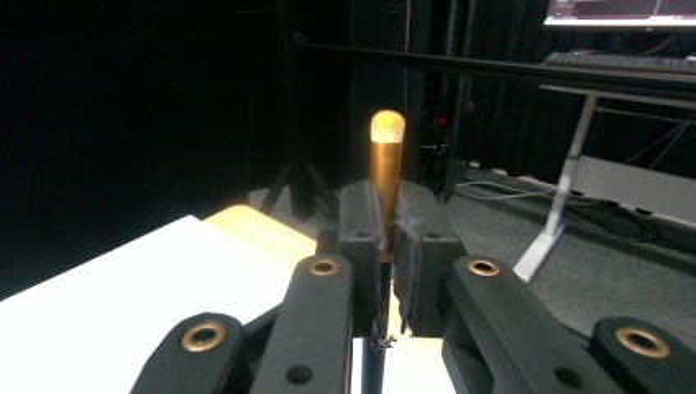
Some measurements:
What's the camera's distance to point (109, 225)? approx. 1099 millimeters
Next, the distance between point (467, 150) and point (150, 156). approx. 1622 millimeters
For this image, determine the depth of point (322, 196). approx. 1592 millimeters
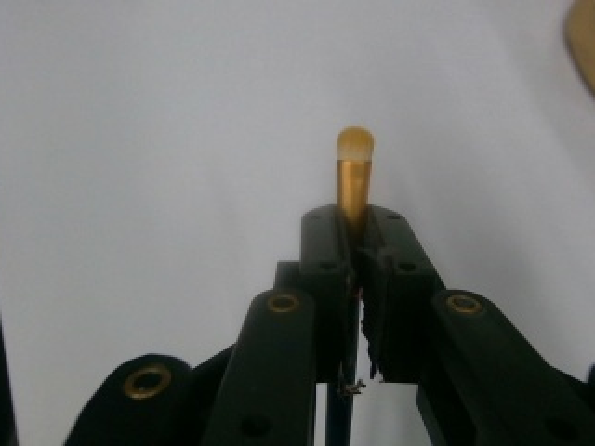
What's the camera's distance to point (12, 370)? approx. 194 millimeters
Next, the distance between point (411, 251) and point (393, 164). approx. 138 millimeters
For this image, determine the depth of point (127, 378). approx. 59 millimeters
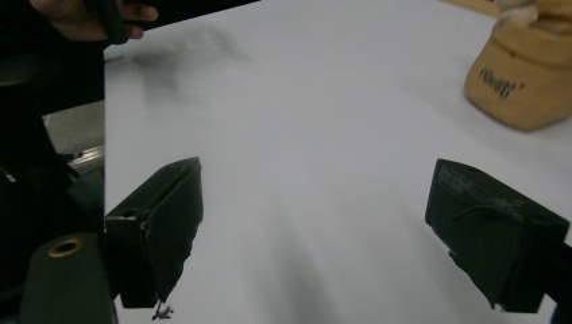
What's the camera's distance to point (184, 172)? approx. 84 millimeters
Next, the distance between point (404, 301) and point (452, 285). approx. 30 millimeters
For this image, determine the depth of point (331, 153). approx. 250 millimeters
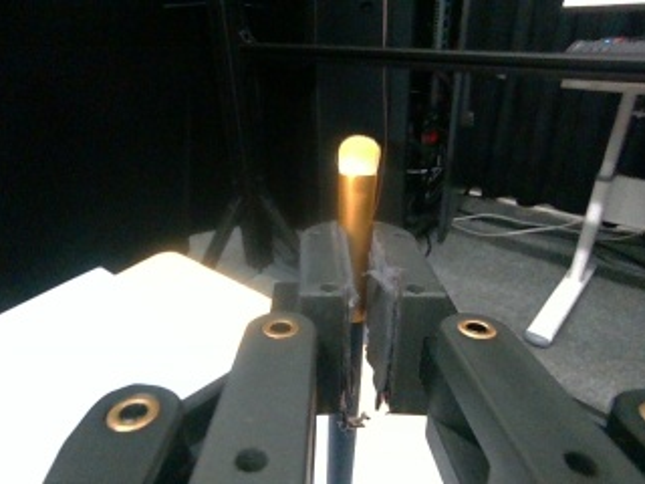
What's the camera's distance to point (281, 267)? approx. 1652 millimeters
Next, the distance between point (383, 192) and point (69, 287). approx. 1237 millimeters
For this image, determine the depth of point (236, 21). approx. 1206 millimeters
